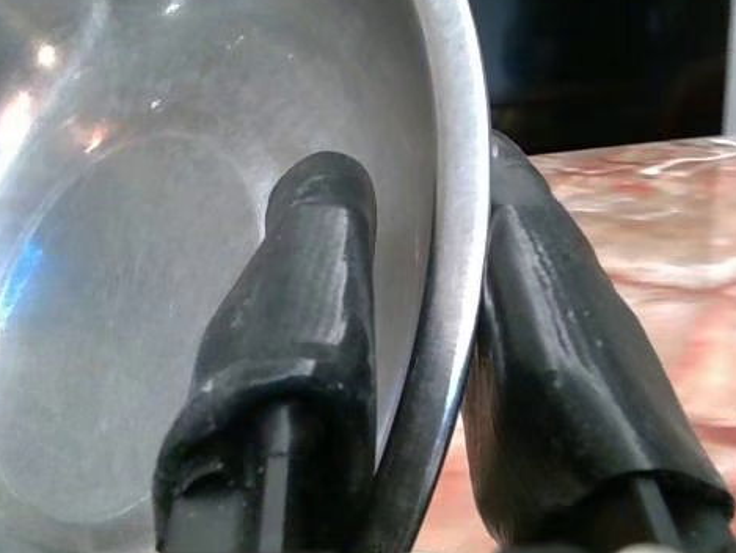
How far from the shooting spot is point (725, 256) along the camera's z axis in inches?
18.80

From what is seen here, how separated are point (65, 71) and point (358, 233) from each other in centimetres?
13.6

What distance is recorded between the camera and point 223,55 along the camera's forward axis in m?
0.145

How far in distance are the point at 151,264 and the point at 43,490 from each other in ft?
0.175

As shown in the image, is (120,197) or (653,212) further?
(653,212)

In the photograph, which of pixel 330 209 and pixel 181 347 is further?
pixel 181 347

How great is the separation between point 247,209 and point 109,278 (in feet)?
0.133

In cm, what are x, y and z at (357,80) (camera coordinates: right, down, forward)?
(-0.2, -3.6, 11.7)

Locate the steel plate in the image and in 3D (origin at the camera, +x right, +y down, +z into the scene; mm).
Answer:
(127, 219), at (-57, -14, 151)

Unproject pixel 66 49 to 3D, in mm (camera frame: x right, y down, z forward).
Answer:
(-80, -60, 167)

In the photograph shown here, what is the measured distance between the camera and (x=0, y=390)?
0.155 m

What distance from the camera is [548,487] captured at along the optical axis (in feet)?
0.200

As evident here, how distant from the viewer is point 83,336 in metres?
0.146

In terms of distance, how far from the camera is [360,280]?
6.5 cm

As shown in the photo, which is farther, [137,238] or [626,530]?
[137,238]

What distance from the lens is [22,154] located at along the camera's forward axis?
0.173 metres

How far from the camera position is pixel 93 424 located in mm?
136

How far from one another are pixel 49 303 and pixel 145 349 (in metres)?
0.040
